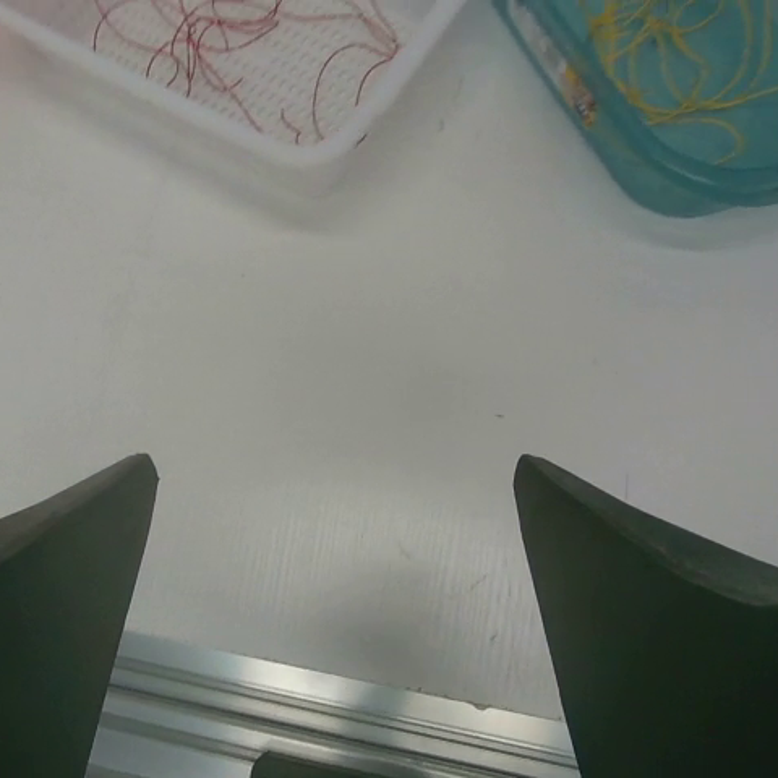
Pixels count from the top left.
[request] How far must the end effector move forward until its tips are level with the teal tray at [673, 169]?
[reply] 27.6 cm.
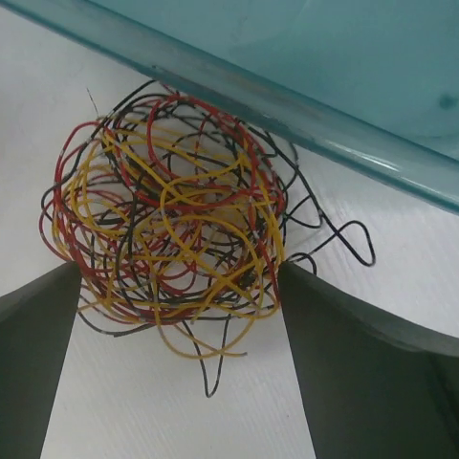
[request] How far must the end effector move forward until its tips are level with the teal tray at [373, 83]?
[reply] 10.2 cm.
